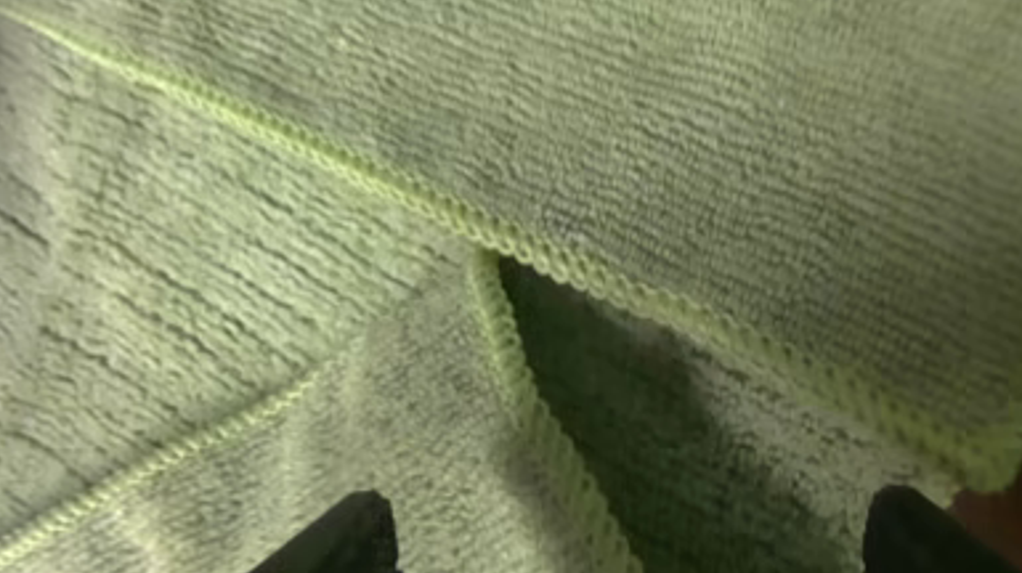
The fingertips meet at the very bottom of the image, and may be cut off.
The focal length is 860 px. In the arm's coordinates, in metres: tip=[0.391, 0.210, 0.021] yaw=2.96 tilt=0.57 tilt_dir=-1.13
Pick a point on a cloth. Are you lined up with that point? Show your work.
Cloth: at (534, 149)
Where the gripper would land: (693, 491)
Offset right in the picture ≈ -0.024 m
Offset up in the picture ≈ 0.049 m
Picture right, in the arm's axes = (cos(yaw), sin(yaw)) = (cos(2.96), sin(2.96)) = (-0.984, 0.181)
Picture up, in the arm's axes = (-sin(yaw), cos(yaw)) = (-0.181, -0.984)
Move = offset right · picture right + offset up · picture up = -0.024 · (-0.984, 0.181) + 0.049 · (-0.181, -0.984) = (0.015, -0.053) m
Target = tip + move = (0.391, 0.210) + (0.015, -0.053) = (0.406, 0.157) m
Length of the move = √(0.015² + (-0.053)²) = 0.055 m
Lined up (within 0.02 m)? 0.055 ≥ 0.02, so no
